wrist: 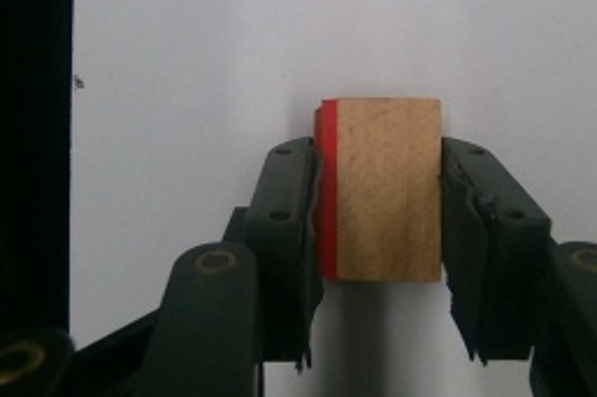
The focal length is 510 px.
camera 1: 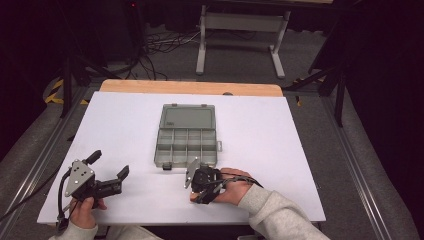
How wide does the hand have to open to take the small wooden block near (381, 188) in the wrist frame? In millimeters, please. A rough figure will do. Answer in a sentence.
The breadth of the small wooden block near (381, 188) in the wrist frame is about 19 millimetres.
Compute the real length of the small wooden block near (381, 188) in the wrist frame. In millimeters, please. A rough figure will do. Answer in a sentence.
The maximum extent of the small wooden block near (381, 188) in the wrist frame is roughly 30 millimetres.
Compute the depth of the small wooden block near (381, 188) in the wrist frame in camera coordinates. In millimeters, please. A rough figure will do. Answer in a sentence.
The range from the camera to the small wooden block near (381, 188) in the wrist frame is 82 millimetres.
